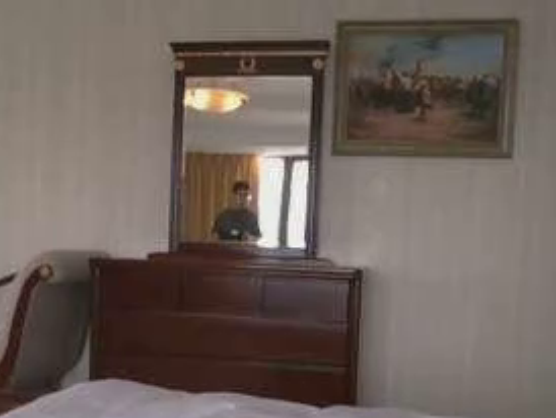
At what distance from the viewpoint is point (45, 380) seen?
135.72 inches

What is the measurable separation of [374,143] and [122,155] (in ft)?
3.896

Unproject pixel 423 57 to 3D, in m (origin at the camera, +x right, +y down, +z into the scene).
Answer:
(0.638, -0.660, 3.670)

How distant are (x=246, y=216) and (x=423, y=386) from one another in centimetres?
112.3

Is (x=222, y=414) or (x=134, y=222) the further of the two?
(x=134, y=222)

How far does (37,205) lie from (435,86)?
6.435 feet

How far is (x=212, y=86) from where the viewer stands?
12.352 feet

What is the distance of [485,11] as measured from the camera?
3.651 m

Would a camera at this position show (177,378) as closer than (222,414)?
No

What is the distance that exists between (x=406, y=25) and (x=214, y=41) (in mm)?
878

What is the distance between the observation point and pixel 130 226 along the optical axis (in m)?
3.828

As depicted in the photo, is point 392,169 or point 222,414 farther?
point 392,169

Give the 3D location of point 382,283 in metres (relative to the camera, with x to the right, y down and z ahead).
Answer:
(0.472, 0.342, 3.654)

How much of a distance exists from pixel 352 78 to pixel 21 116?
1610 millimetres

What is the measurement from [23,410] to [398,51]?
266.6 cm

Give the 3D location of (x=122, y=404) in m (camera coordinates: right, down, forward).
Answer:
(-0.323, 0.408, 1.618)

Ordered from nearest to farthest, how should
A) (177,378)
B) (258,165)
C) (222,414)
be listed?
1. (222,414)
2. (177,378)
3. (258,165)

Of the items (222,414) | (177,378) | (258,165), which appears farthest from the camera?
(258,165)

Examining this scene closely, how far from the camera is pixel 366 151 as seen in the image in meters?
3.688

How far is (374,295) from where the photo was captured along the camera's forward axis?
3653mm

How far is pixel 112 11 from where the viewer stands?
3885 mm

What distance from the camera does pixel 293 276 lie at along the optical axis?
128.37 inches

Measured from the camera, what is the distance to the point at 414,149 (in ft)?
12.004
